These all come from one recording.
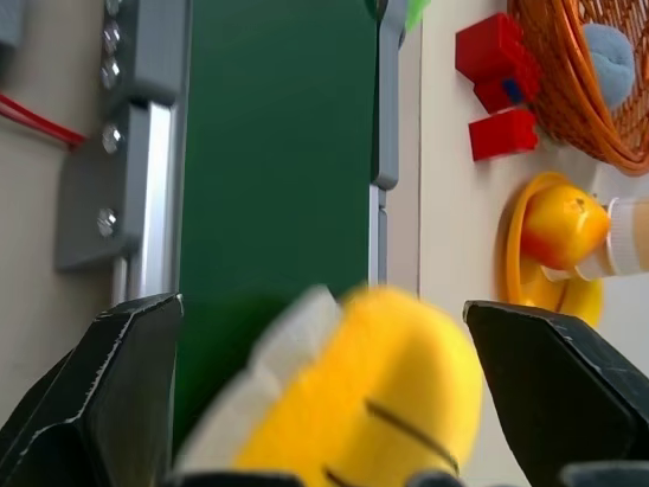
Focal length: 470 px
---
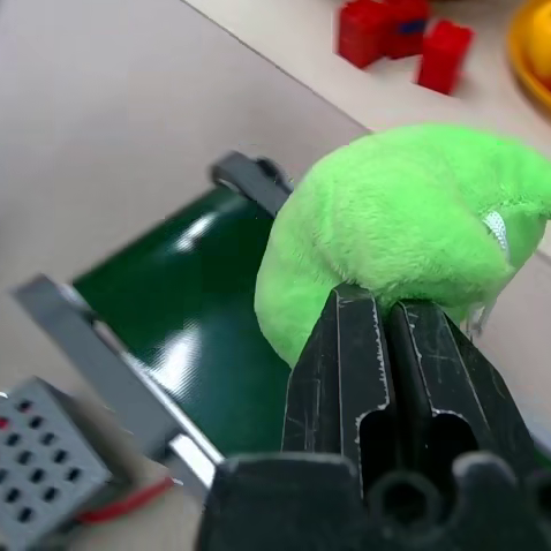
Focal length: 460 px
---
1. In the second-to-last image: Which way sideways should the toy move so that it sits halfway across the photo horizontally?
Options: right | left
left
